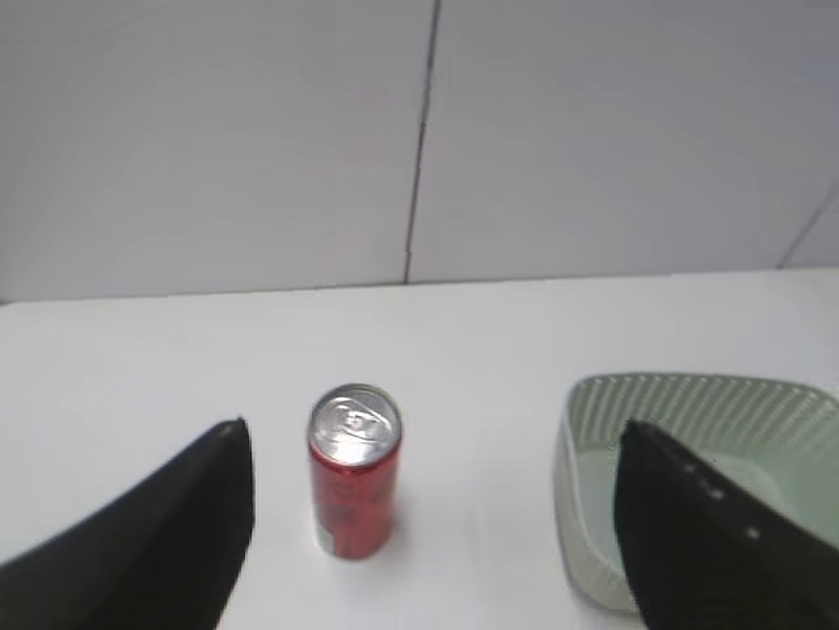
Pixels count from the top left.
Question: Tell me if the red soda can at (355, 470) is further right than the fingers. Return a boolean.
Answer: False

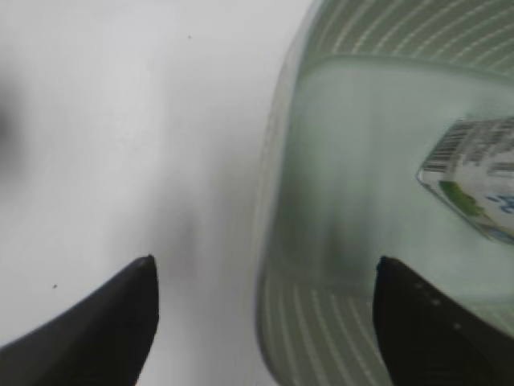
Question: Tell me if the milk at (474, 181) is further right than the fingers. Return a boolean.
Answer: True

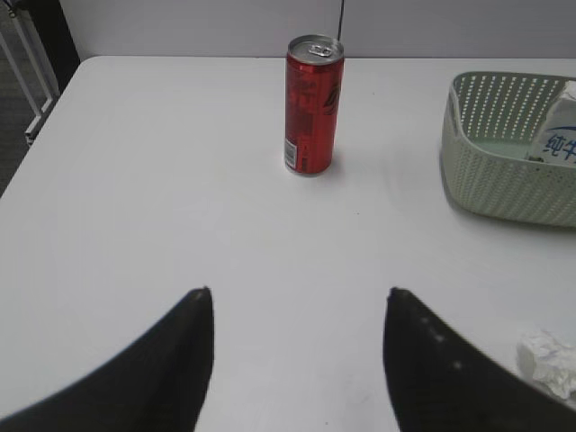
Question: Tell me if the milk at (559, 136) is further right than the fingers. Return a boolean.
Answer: True

